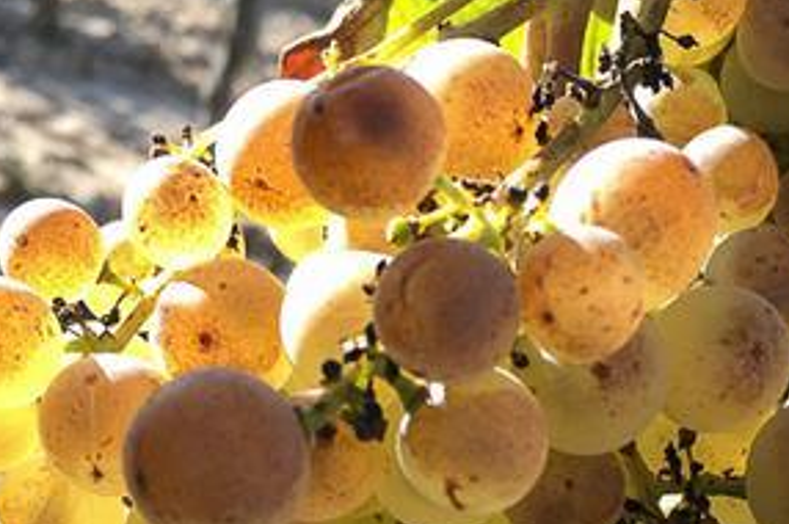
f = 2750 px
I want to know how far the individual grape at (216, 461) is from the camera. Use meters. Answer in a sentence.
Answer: From the lens, the individual grape at (216, 461) is about 0.232 meters away.
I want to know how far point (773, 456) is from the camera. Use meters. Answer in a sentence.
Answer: From the lens, point (773, 456) is about 0.261 meters away.
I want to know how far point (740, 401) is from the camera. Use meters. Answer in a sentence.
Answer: From the lens, point (740, 401) is about 0.258 meters away.
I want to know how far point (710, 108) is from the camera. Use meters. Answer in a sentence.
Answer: From the lens, point (710, 108) is about 0.291 meters away.
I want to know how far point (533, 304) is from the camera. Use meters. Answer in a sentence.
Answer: From the lens, point (533, 304) is about 0.245 meters away.
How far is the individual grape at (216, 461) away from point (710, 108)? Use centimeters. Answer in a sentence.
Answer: The real-world distance between the individual grape at (216, 461) and point (710, 108) is approximately 8.6 centimeters.
